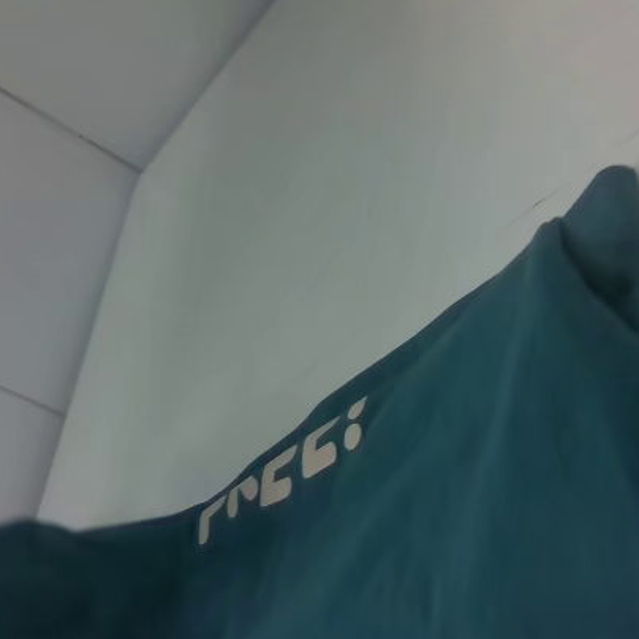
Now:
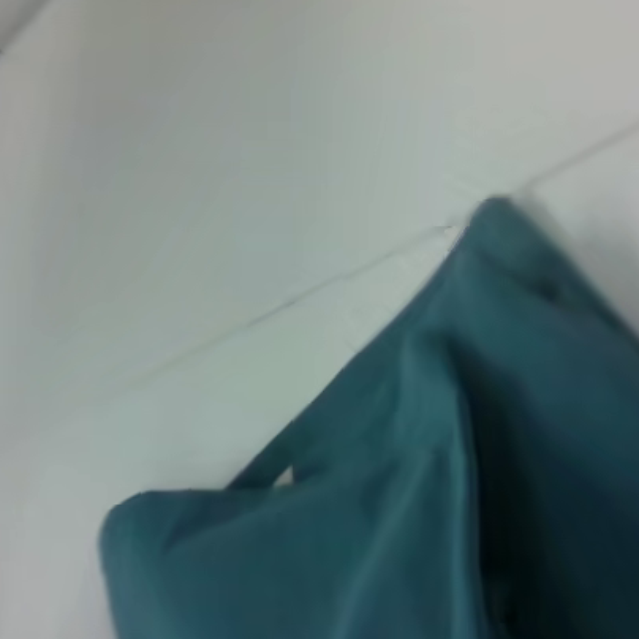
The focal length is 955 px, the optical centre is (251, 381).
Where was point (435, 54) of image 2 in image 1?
[515, 61]
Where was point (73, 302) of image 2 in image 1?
[194, 362]
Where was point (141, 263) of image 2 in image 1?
[254, 312]
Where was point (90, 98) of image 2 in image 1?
[216, 188]
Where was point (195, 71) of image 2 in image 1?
[304, 140]
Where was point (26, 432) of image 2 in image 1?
[149, 485]
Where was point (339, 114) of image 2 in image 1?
[429, 137]
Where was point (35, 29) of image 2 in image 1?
[173, 146]
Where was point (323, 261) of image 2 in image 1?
[414, 266]
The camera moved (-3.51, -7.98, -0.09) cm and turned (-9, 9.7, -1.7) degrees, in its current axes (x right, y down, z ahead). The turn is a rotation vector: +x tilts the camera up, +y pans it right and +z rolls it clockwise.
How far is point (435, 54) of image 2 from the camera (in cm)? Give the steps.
Match in image 1: (515, 61)
Lens distortion: small
With the camera's turn undone = (515, 61) rotated by (9, -9.7, 1.7) degrees = (370, -96)
Shift in y = -96 - 54 = -150 px
Pixels from centre = -96 - 381 = -477 px
Depth = (focal length * move down - pixels from centre * move ahead) / shift = (955 * (-7.98) - (-477) * (-0.09)) / (-150) = (-7620.9 - 42.93) / (-150) = -7663.83 / (-150) = 51.1 cm
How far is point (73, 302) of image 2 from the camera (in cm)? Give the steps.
Match in image 1: (194, 362)
Lens distortion: small
With the camera's turn undone = (194, 362) rotated by (9, -9.7, 1.7) degrees = (29, 203)
Shift in y = 203 - 302 = -99 px
Pixels from centre = 203 - 381 = -178 px
Depth = (focal length * move down - pixels from centre * move ahead) / shift = (955 * (-7.98) - (-178) * (-0.09)) / (-99) = (-7620.9 - 16.02) / (-99) = -7636.92 / (-99) = 77.1 cm
